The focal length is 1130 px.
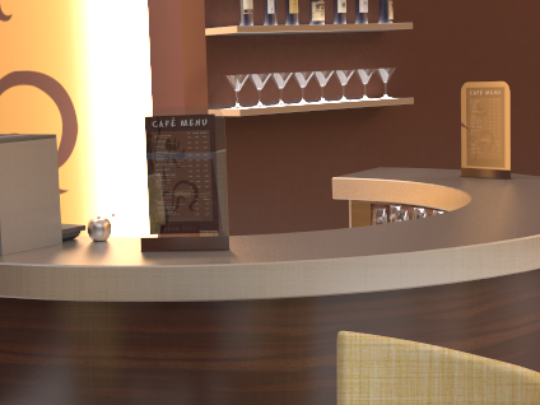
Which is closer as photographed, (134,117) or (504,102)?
(504,102)

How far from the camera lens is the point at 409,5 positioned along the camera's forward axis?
681 cm

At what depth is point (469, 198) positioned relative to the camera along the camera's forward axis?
4.41m

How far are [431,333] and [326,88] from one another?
343 centimetres

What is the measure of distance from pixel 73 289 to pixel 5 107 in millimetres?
3022

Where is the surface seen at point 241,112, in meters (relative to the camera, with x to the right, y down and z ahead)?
(-0.15, -0.46, 5.80)

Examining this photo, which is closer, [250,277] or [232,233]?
[250,277]

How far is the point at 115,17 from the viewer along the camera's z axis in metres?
6.45

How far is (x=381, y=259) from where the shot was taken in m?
3.09

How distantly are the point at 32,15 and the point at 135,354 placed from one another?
333 cm

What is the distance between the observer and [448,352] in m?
2.49

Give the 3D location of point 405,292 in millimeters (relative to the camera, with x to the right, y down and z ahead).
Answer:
(373, 250, 3190)

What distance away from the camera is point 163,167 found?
3240 mm

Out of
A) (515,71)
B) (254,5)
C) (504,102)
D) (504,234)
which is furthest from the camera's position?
(515,71)

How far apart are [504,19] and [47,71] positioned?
288 cm

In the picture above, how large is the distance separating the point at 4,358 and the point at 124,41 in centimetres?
357

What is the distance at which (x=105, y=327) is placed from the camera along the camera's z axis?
10.2 feet

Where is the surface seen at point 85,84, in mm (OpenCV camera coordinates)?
(-1034, -664, 6295)

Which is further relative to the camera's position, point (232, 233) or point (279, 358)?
point (232, 233)

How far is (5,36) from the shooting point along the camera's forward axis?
5.84 m

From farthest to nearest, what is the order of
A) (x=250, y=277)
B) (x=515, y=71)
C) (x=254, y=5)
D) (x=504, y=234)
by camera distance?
(x=515, y=71), (x=254, y=5), (x=504, y=234), (x=250, y=277)

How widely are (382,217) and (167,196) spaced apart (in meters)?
2.02

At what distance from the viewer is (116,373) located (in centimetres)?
312
